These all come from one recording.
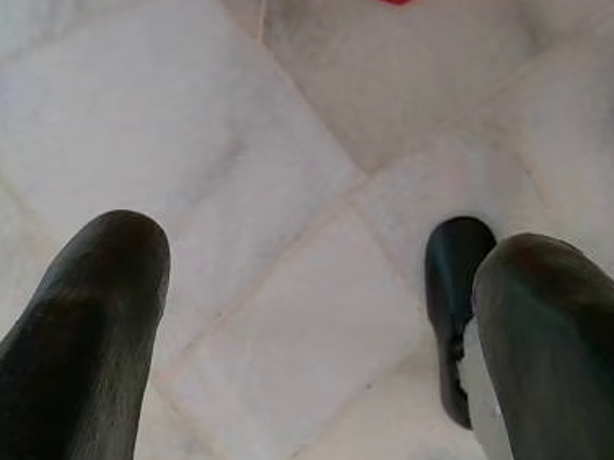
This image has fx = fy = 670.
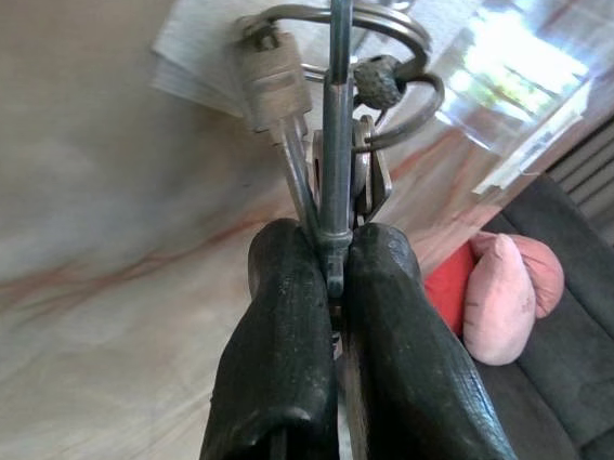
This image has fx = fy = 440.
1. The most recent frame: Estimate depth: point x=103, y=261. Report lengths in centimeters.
10.6
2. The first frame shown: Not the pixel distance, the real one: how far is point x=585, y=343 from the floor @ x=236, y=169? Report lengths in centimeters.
60.3
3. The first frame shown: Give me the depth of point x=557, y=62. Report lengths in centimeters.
64.6
